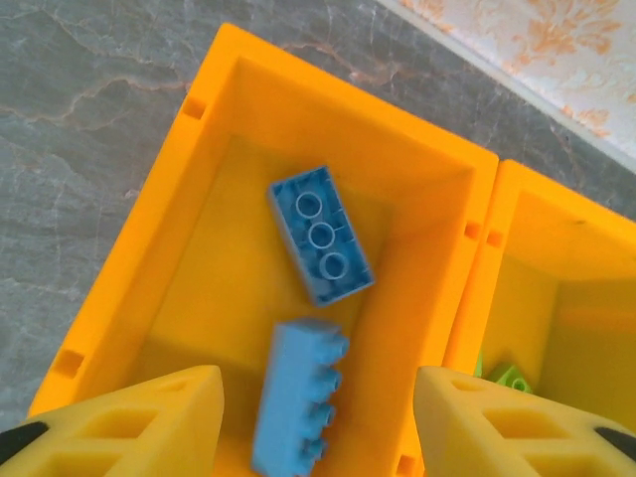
(1) Relative to the lime green lego near (507, 375), is the gripper on the left side?
A: Yes B: No
Solution: A
(2) Assuming the lime green lego near (507, 375) stays put, should the orange bin near (197, 280) be carried down or up in the picture to reach it?
A: down B: up
Solution: A
(3) Quick question: does the orange bin near (197, 280) need to move left to line up with the motionless gripper?
A: No B: Yes
Solution: A
(4) With the blue lego near (301, 382) as the goal, is the required motion of the lime green lego near (507, 375) to the left or to the right in the image?
A: left B: right
Solution: A
